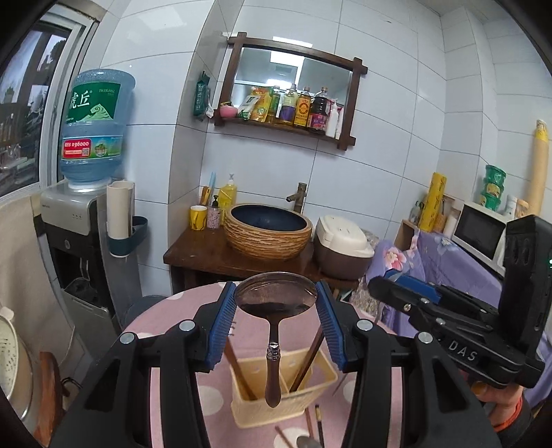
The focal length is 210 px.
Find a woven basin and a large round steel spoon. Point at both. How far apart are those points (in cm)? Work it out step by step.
Woven basin: at (263, 232), depth ≈ 74.9 cm
Large round steel spoon: at (271, 296), depth ≈ 10.9 cm
Difference in the image plane ≈ 5.3 cm
Depth difference = 74.9 - 10.9 = 64.0 cm
Straight-line distance = sqrt(difference in the image plane^2 + depth difference^2) = sqrt(5.3^2 + 64.0^2) = 64.2 cm
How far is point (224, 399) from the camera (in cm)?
29.8
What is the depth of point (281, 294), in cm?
10.9
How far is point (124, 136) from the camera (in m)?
0.60
